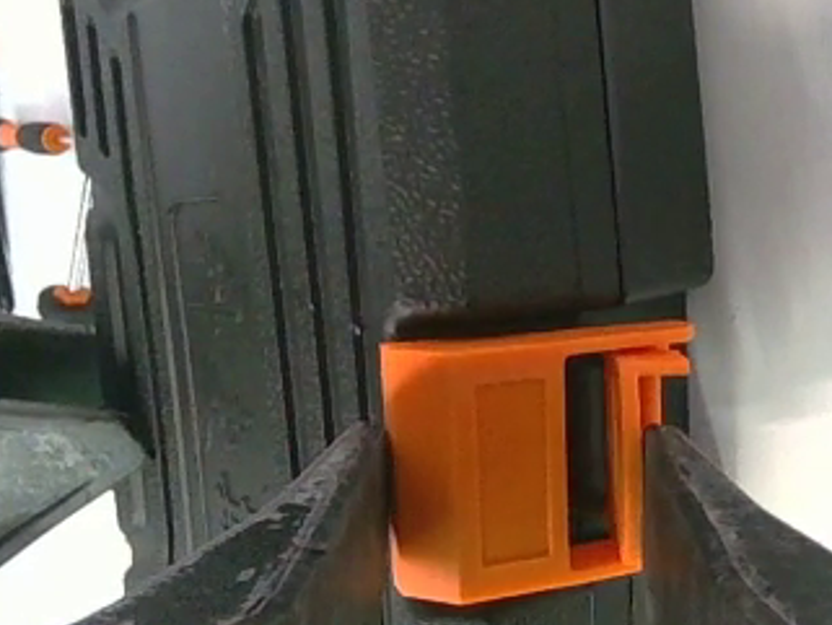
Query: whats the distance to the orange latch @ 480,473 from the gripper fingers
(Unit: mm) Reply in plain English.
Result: The orange latch @ 480,473 lies roughly 10 mm from the fingertips.
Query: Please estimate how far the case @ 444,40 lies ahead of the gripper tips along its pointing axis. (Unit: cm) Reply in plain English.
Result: Moving straight along its axis, the tool tip reaches the level of the case @ 444,40 after 3 cm.
